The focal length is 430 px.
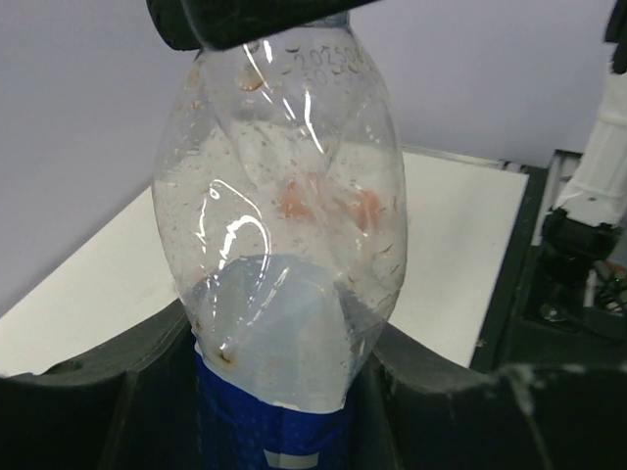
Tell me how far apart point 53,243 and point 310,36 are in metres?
0.812

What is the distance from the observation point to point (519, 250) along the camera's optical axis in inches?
26.72

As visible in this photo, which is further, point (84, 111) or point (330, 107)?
point (84, 111)

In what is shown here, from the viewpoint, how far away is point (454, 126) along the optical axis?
88.2cm

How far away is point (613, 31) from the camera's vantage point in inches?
14.69

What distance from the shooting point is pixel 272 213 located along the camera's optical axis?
0.083 meters

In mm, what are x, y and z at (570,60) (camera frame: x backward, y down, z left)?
(-709, -284, -417)

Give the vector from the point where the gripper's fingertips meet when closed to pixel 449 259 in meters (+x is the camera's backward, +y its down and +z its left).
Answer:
(-0.531, 0.021, -0.226)

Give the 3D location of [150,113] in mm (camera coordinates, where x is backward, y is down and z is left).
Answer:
(-855, -251, 336)

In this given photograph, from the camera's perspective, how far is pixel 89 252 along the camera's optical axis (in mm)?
772

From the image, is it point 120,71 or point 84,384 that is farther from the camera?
point 120,71

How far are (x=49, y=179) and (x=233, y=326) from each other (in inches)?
30.03

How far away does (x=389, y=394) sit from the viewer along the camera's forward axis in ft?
0.216

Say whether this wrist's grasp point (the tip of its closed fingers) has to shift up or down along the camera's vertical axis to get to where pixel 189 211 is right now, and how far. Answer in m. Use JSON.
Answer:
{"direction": "up", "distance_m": 0.024}

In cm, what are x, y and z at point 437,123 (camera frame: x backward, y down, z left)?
(-89.5, -23.1, -25.6)

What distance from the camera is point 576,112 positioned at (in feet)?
2.485

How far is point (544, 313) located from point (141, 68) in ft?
2.647

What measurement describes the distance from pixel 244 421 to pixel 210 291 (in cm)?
2.9

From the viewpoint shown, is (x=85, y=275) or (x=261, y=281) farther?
(x=85, y=275)

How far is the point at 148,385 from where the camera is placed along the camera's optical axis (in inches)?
2.90

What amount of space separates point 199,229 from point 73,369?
0.034m

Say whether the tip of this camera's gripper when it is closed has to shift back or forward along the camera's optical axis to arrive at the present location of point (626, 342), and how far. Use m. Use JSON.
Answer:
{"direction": "forward", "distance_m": 0.399}

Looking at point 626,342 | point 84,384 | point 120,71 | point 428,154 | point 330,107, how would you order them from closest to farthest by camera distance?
point 84,384
point 330,107
point 626,342
point 120,71
point 428,154

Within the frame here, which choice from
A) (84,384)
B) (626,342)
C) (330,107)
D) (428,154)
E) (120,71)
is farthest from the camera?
(428,154)

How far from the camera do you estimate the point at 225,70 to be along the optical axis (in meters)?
0.080

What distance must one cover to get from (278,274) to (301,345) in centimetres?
1.4

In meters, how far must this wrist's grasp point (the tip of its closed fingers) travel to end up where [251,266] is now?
0.066
